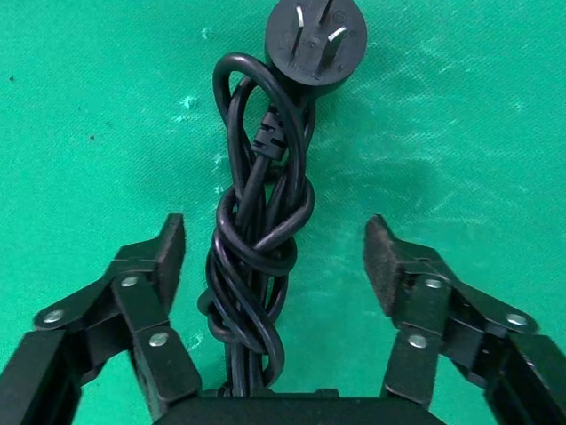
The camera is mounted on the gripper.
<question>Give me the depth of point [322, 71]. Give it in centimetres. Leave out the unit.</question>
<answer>13.5</answer>
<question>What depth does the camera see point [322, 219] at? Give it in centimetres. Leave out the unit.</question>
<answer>18.9</answer>
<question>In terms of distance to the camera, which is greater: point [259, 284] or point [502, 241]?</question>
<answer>point [502, 241]</answer>
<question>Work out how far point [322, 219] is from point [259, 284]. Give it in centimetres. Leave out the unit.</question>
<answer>5.0</answer>
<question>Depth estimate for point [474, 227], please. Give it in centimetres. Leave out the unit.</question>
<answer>18.7</answer>
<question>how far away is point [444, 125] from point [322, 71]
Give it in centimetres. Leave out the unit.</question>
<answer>7.3</answer>
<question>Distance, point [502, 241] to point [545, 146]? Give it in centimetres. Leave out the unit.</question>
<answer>4.6</answer>
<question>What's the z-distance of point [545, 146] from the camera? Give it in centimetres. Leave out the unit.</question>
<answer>17.9</answer>
